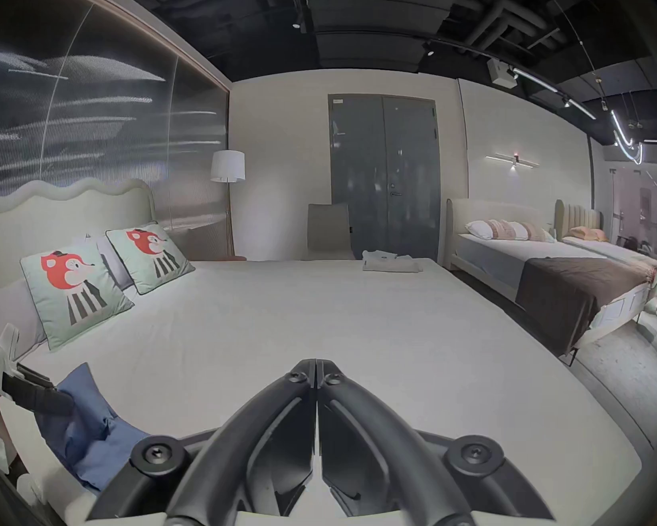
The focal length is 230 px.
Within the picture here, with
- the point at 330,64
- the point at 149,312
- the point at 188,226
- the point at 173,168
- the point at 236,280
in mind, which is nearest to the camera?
the point at 149,312

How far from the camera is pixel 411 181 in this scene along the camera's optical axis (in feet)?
8.864

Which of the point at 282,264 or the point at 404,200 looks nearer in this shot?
the point at 282,264

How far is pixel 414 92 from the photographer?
2.376 meters

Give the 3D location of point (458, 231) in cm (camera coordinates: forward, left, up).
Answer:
(257.0, -165.5, 39.9)

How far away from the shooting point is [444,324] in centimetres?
59.6

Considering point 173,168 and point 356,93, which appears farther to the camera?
point 356,93

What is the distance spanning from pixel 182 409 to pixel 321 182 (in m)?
2.764

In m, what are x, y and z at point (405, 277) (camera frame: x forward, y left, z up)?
(1.010, -0.355, -0.066)

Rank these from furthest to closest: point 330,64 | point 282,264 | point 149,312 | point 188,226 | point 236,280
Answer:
point 330,64 > point 188,226 > point 282,264 > point 236,280 > point 149,312

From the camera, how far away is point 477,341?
19.49 inches

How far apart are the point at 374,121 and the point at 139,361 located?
3.147 meters

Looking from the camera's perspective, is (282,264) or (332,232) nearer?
(282,264)

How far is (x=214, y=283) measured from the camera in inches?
38.83

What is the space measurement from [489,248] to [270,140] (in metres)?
2.845

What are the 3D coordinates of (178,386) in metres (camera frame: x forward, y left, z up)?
(0.360, 0.312, -0.258)

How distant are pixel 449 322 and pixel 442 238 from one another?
103.03 inches

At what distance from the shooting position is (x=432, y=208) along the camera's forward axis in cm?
277.8

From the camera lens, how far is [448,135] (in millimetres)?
2506

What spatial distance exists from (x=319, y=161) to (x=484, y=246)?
84.88 inches

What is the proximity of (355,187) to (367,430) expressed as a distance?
2892mm

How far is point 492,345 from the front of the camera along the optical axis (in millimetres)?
467

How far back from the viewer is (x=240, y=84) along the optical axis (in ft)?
7.898
